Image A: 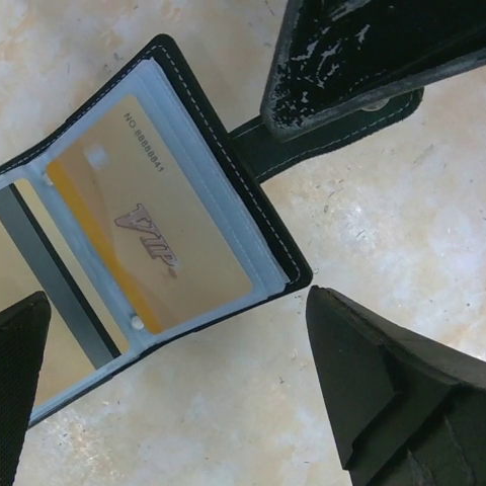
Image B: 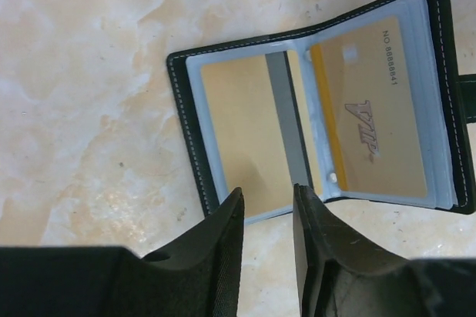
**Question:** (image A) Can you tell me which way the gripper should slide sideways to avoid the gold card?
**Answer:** Right

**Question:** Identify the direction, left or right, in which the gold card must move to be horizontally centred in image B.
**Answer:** Left

